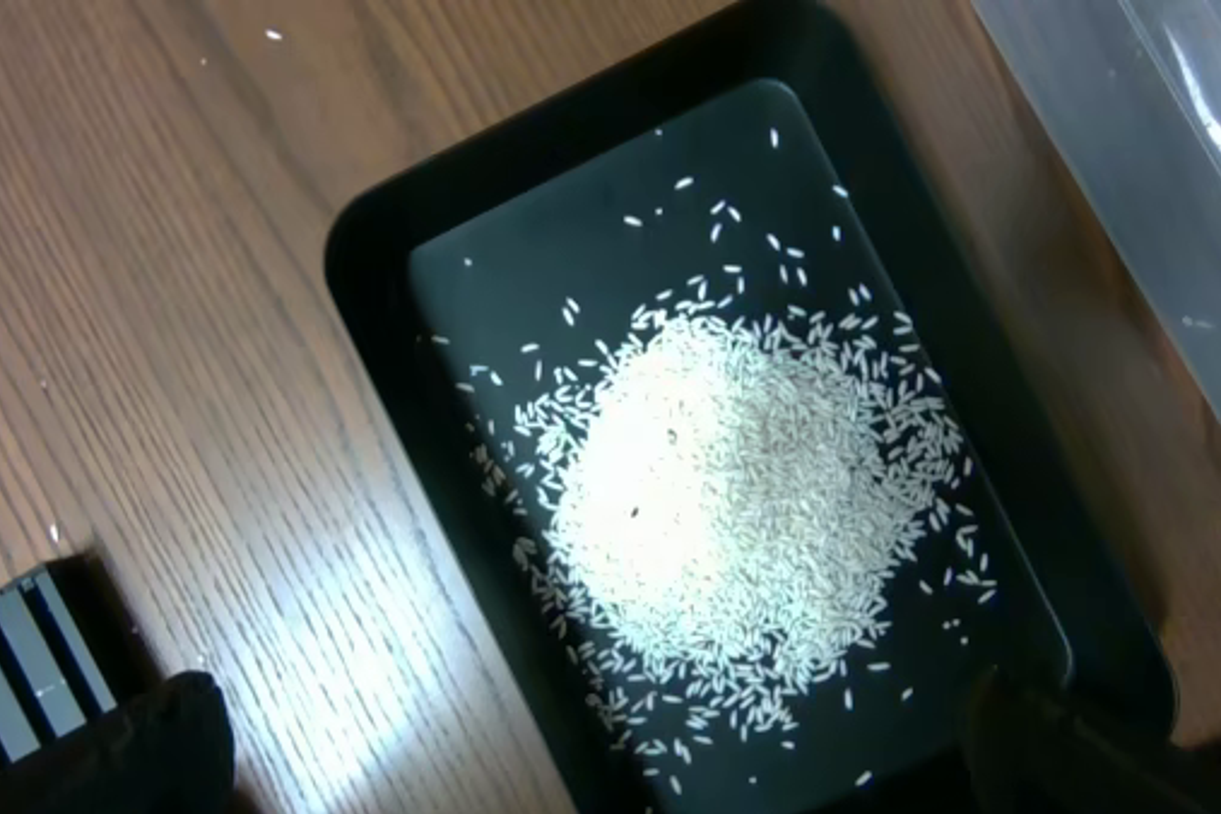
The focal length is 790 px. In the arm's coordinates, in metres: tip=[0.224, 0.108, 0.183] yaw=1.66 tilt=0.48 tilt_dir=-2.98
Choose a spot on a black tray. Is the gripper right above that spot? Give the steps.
Black tray: at (485, 237)
Going straight down, the gripper lands at: (607, 539)
Error right in the image ≈ -0.046 m
Error up in the image ≈ 0.110 m
Image right, in the arm's axes = (cos(yaw), sin(yaw)) = (cos(1.66), sin(1.66)) = (-0.089, 0.996)
Image up, in the arm's axes = (-sin(yaw), cos(yaw)) = (-0.996, -0.089)
Move = error right * image right + error up * image up = -0.046 * (-0.089, 0.996) + 0.110 * (-0.996, -0.089) = (-0.105, -0.056) m
Target = tip + move = (0.224, 0.108) + (-0.105, -0.056) = (0.119, 0.052) m
Length of the move = sqrt((-0.105)^2 + (-0.056)^2) = 0.119 m
Lined up (within 0.02 m)? 0.119 >= 0.02, so no
